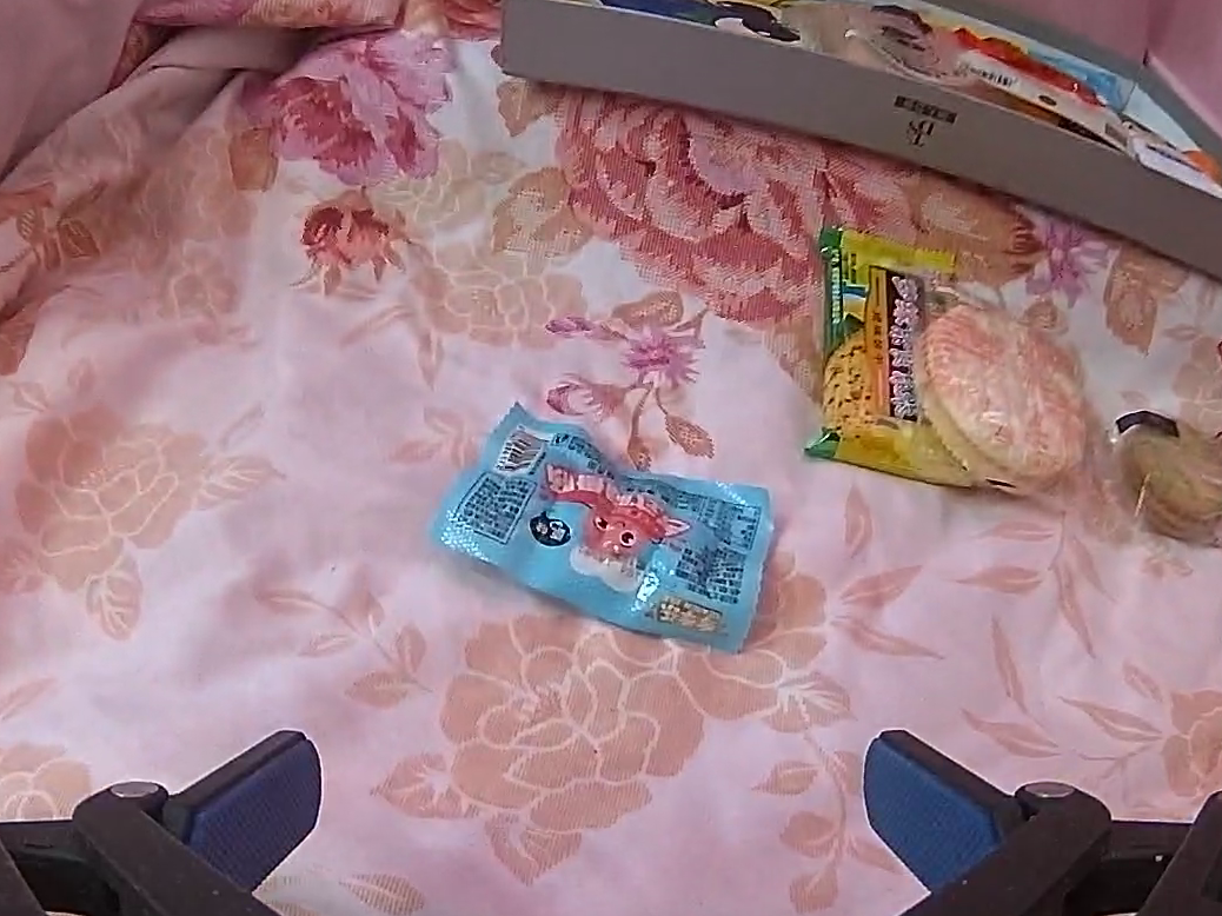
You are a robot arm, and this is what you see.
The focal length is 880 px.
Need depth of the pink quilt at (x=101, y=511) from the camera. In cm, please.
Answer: about 22.9 centimetres
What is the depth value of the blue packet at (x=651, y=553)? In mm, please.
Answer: about 242 millimetres
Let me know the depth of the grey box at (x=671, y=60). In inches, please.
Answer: about 11.8 inches
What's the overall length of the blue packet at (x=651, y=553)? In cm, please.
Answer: about 8.9 centimetres
